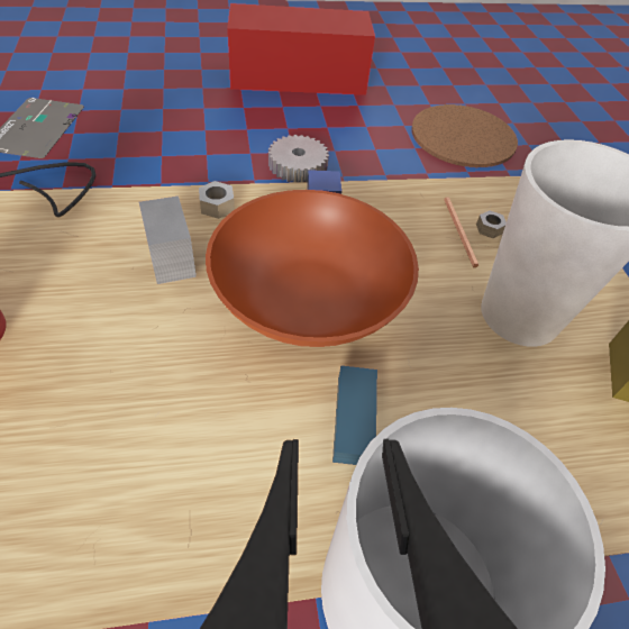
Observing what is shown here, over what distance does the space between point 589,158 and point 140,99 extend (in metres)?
0.402

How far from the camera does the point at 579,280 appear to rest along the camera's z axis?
11.55 inches

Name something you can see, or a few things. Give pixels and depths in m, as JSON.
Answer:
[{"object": "bowl", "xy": [311, 267], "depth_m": 0.380}, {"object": "block", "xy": [354, 413], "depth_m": 0.297}, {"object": "cube", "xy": [325, 181], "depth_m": 0.410}, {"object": "nut", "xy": [216, 194], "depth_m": 0.421}, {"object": "mug", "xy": [483, 514], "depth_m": 0.246}, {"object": "cup", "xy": [558, 242], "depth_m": 0.279}]

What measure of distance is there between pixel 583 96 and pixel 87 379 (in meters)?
0.576

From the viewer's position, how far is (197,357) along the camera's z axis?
1.080ft

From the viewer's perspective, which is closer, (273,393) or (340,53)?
(273,393)

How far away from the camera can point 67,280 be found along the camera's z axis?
1.185 feet

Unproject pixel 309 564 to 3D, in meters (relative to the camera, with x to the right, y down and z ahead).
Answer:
(-0.002, 0.121, 0.259)

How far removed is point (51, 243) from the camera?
382 mm

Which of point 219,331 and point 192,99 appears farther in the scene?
point 192,99

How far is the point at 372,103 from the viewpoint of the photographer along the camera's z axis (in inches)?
21.26

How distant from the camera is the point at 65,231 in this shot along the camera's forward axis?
39.0cm

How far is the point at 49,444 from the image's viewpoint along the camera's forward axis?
287 millimetres

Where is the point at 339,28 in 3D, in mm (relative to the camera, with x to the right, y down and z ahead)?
(24, -273, 510)

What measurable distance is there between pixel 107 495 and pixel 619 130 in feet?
1.865

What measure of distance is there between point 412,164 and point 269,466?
0.309 metres

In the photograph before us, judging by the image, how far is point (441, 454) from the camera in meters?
0.228
